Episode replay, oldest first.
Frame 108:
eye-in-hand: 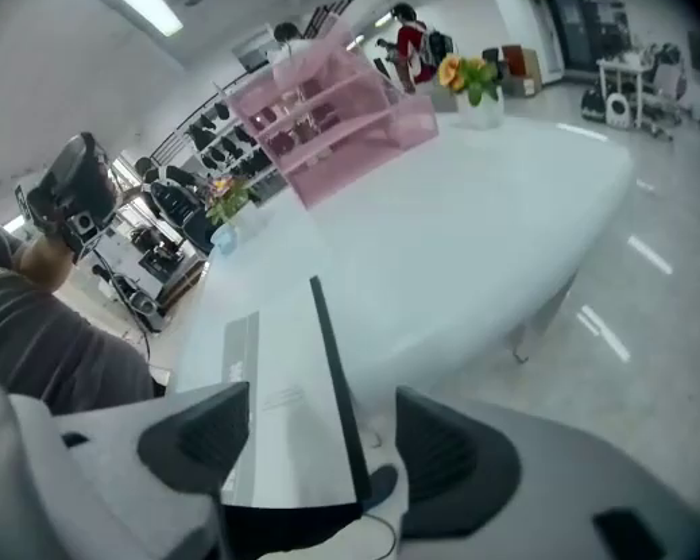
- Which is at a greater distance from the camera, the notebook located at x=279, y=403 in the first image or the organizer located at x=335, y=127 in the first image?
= organizer
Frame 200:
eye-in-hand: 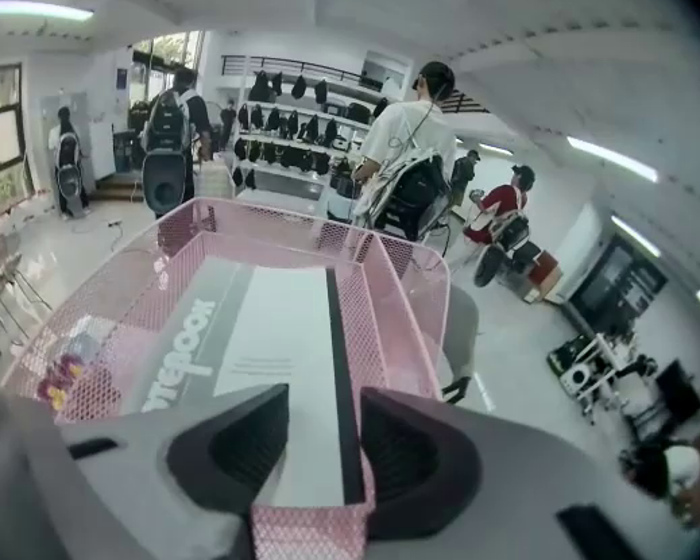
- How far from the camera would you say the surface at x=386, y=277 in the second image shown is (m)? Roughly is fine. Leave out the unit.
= 0.20
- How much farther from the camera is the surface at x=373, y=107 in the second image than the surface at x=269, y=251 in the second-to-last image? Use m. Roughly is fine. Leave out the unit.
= 1.85
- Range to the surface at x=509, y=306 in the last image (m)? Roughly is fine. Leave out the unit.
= 3.03
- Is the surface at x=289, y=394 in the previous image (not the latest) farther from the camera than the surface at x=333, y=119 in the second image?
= Nope
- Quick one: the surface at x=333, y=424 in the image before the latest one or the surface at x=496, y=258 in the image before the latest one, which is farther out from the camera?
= surface at x=496, y=258 in the image before the latest one
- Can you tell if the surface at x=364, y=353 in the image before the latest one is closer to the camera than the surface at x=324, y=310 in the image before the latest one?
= Yep
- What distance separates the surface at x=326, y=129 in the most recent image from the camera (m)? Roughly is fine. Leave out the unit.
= 2.16
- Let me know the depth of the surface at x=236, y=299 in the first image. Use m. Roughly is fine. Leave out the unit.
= 0.29
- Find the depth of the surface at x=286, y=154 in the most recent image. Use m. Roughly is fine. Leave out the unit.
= 2.31
